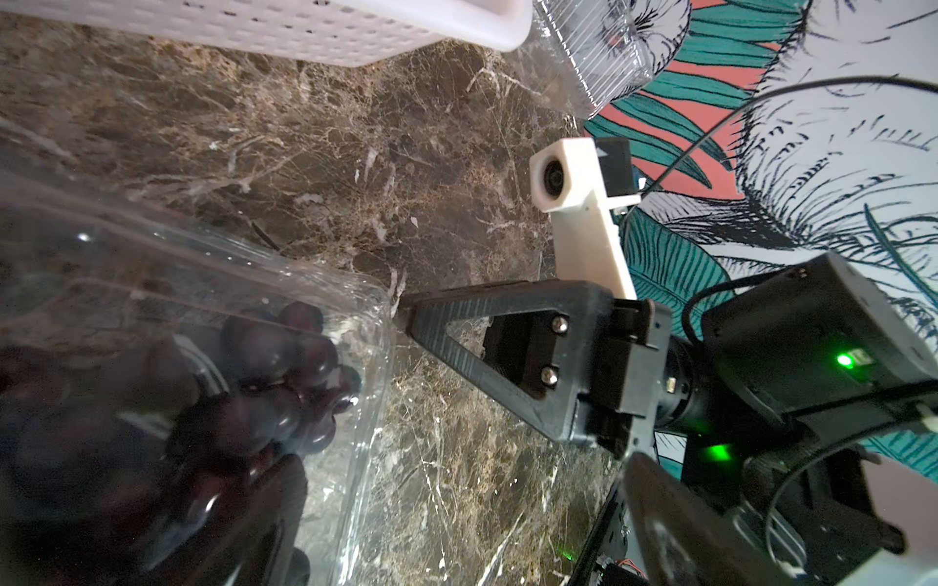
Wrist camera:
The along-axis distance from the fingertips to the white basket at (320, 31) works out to 11 centimeters.
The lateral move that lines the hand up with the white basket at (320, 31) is 6 centimeters left.
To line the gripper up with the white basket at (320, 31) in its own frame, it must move 12 centimeters up.
